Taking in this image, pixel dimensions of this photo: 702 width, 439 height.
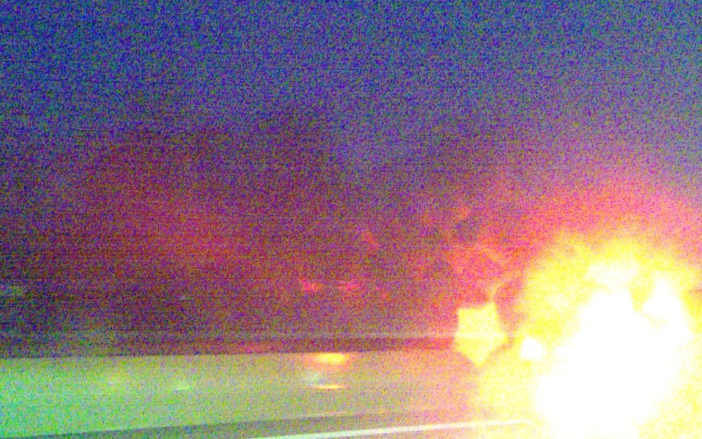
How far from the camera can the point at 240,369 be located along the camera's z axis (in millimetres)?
8935

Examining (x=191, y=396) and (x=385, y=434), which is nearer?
(x=385, y=434)

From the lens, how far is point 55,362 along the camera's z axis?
8.15 meters

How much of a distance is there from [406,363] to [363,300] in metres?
1.11

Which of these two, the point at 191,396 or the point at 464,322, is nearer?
the point at 464,322

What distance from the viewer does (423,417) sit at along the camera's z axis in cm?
512

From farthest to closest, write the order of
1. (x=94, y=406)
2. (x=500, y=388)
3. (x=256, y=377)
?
(x=256, y=377) → (x=94, y=406) → (x=500, y=388)

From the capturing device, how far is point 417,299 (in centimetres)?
553

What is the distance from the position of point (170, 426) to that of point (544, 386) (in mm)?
4706

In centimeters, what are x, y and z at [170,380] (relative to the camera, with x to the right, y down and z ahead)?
(-209, 182, 856)

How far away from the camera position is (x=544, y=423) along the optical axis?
5.37 meters

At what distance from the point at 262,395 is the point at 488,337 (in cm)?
453

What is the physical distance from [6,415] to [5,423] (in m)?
0.09

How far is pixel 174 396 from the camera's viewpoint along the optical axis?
8.51 metres

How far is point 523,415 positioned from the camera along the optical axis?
5.22 meters

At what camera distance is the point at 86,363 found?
324 inches

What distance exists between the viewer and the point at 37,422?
7.82 m

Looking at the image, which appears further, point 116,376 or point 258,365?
point 258,365

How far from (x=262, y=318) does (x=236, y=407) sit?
22.8 meters

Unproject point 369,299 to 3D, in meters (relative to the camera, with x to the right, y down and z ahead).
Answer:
(0.16, 0.65, 6.10)

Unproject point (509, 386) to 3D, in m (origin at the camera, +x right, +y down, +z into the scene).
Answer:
(1.19, 1.19, 5.22)

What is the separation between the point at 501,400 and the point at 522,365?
0.98 feet

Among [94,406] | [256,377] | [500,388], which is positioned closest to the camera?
[500,388]
